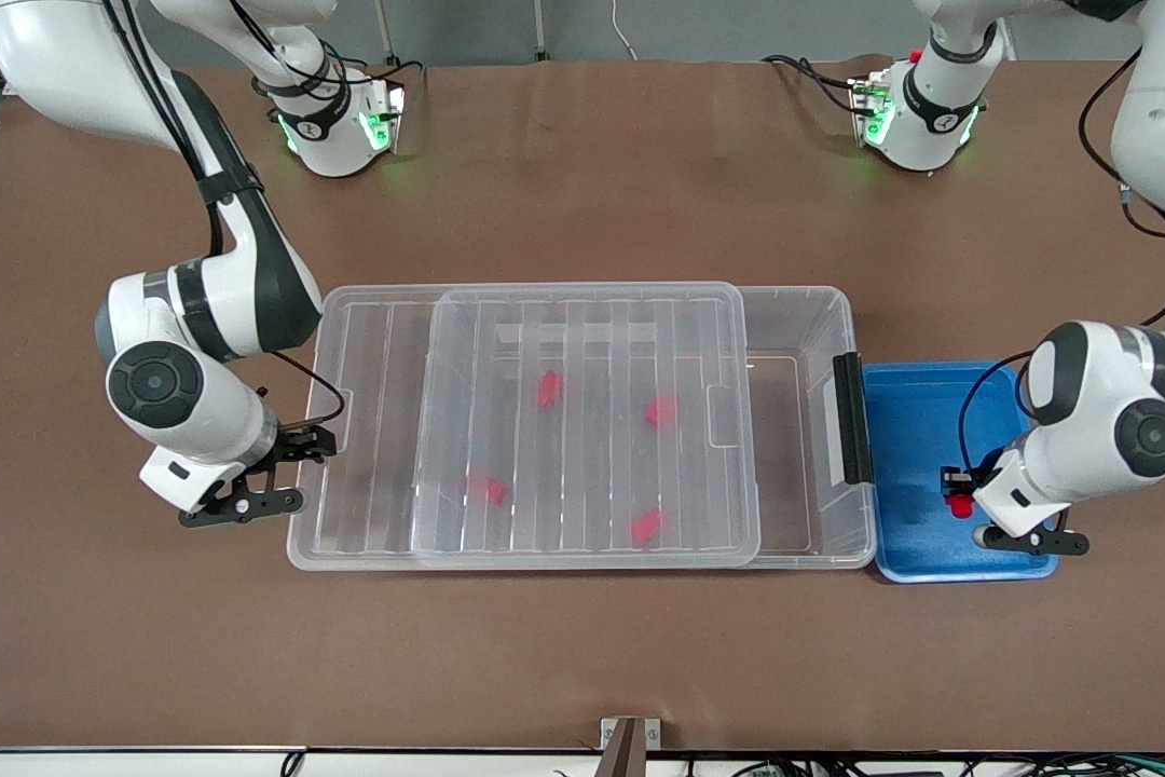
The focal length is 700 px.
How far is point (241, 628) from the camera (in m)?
1.026
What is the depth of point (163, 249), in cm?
125.3
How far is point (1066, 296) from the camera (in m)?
1.199
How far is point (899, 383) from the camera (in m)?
1.135
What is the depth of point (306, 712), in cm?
98.4
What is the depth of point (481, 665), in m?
1.006
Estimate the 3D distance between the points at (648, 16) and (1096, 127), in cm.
169.8
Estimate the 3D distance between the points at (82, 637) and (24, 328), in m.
0.552
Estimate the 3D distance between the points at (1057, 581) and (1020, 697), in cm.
17.9
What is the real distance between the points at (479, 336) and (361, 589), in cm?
42.6
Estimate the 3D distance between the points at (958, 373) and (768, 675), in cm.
56.4
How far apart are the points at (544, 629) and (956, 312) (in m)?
0.853
